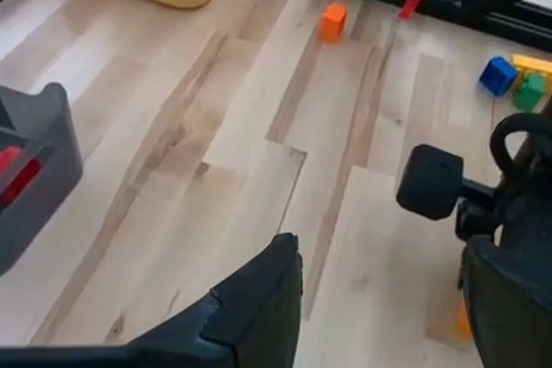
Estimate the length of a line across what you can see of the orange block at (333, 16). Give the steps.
Physical span ≈ 4.8 cm
Edges: (331, 41), (335, 1)
Span in pixels = √((335 − 331)² + (41 − 1)²) = 40 px
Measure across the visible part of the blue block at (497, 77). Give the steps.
Physical span ≈ 3.6 cm
Edges: (488, 89), (508, 63)
Span in pixels = √((508 − 488)² + (89 − 63)²) = 33 px
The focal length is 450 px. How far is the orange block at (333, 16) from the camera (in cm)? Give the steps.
Depth = focal length × physical span ÷ span in pixels = 450 × 4.8 ÷ 40 = 54.0 cm
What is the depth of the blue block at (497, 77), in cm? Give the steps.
Depth = focal length × physical span ÷ span in pixels = 450 × 3.6 ÷ 33 = 49.1 cm
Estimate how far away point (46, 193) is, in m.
0.330
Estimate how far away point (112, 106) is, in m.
0.421
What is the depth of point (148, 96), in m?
0.434
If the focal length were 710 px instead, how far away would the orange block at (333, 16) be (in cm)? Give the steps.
Depth = focal length × physical span ÷ span in pixels = 710 × 4.8 ÷ 40 = 85.2 cm
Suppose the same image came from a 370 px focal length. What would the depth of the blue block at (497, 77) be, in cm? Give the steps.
Depth = focal length × physical span ÷ span in pixels = 370 × 3.6 ÷ 33 = 40.4 cm
